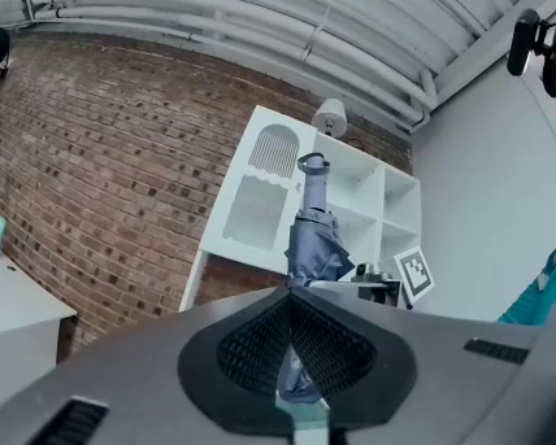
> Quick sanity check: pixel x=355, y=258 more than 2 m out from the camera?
No.
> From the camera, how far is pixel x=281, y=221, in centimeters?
I'd estimate 70.8 cm.
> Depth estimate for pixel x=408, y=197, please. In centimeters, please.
102.2 cm.
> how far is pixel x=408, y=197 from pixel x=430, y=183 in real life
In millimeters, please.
463 mm or so.
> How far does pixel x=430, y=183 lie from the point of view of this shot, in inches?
Maybe 48.6 in.
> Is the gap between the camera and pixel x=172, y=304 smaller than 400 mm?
No.
